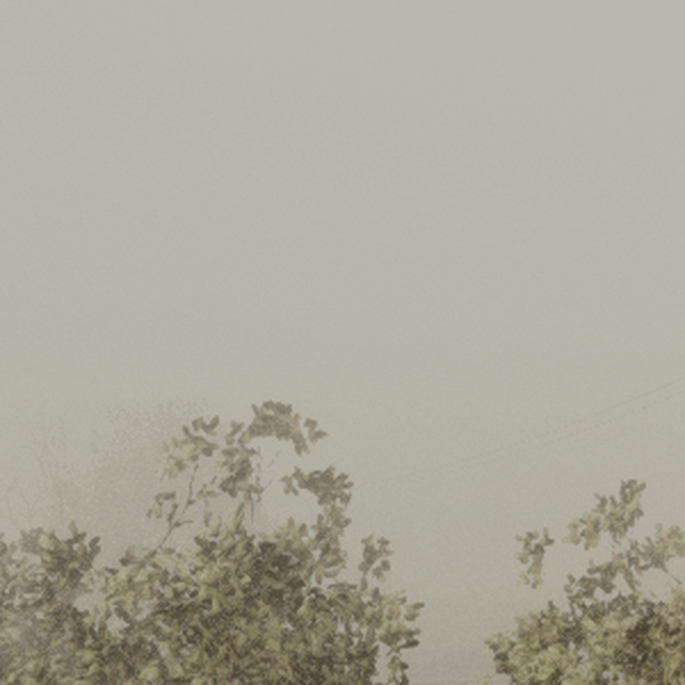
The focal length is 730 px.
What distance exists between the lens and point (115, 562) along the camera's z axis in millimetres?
28283

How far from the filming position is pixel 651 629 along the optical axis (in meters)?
5.85

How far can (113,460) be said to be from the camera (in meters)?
33.0

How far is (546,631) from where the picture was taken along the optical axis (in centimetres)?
722

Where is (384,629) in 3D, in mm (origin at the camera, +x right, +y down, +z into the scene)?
(443, 3010, 7170)

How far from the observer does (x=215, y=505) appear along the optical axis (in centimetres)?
3145

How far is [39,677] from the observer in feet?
23.8

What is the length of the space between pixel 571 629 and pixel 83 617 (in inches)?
207

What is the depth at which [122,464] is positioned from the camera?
3139 cm

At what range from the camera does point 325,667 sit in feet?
25.6

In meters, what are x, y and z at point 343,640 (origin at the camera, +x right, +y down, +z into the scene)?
(0.02, 3.77, 8.66)

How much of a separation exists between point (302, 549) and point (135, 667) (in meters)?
2.57

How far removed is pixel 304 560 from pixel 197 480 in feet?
80.8
